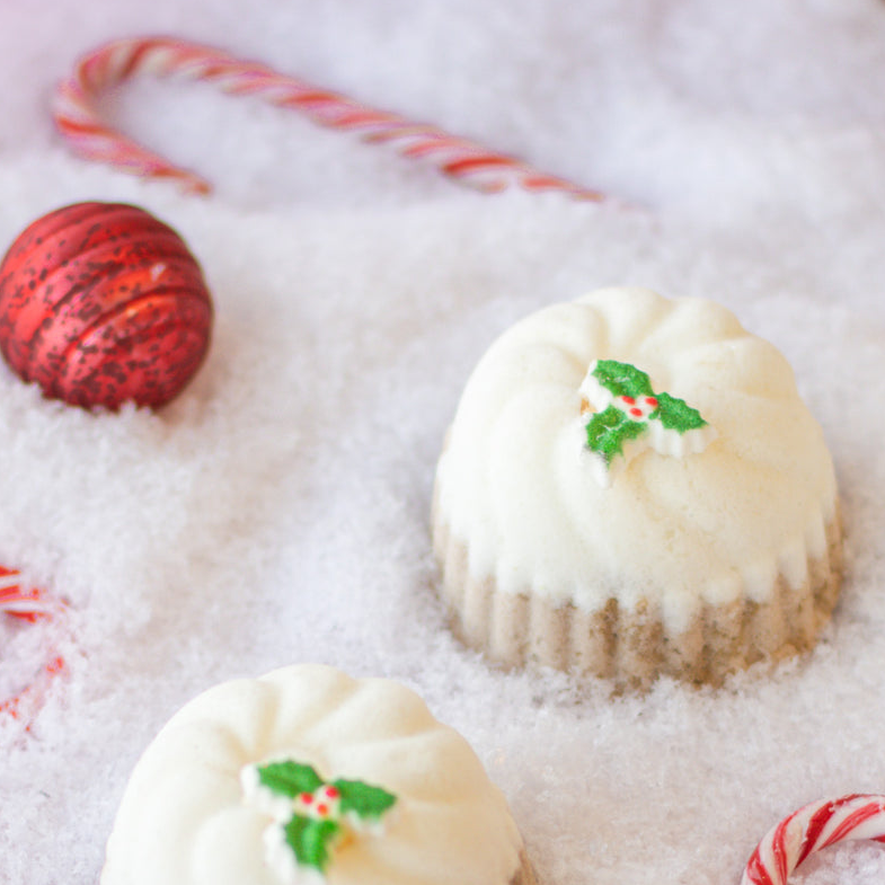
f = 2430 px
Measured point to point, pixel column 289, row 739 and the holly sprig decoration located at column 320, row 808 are 18 mm apart.
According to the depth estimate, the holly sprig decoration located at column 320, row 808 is 329 mm from the camera.
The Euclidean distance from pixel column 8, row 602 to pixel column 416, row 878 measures 107 mm.
